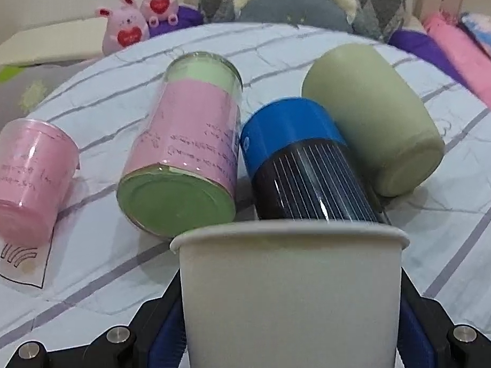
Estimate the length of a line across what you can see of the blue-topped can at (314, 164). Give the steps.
Actual span ≈ 5.7 cm
Opposite edges: (251, 180), (351, 156)
Span in the image = sqrt((351 - 251)^2 + (180 - 156)^2) = 103 px
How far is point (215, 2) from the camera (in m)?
0.909
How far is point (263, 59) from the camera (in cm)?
36.5
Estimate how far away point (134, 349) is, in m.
0.070
